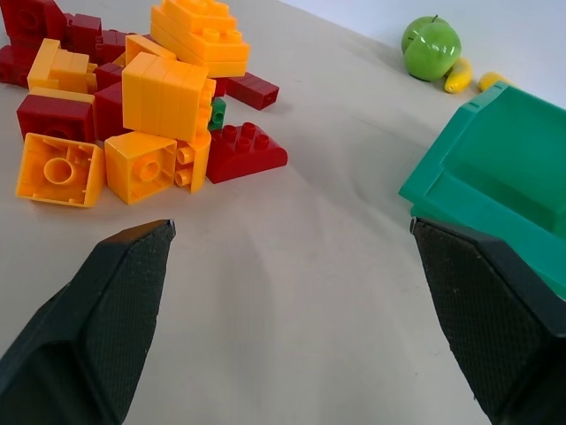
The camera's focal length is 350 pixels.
<question>Work out which of the surface at (151, 181) and the surface at (494, 251) is closer to the camera.</question>
<answer>The surface at (494, 251).</answer>
<question>From this vantage point, how far off is the surface at (363, 351)?</question>
<answer>159 mm or so.</answer>
<question>Guess how far the surface at (25, 102) is from the lens.</question>
<answer>Approximately 170 mm.</answer>
<question>I need to know if the surface at (383, 71) is closer than 800 mm to the camera.</question>
<answer>Yes</answer>
<question>how far away is the surface at (42, 38) from the camera in this shot</question>
<answer>The camera is 236 mm from the surface at (42, 38).</answer>
<question>Can you estimate how far the surface at (337, 334) is from the surface at (25, 102)?</question>
<answer>188 mm</answer>
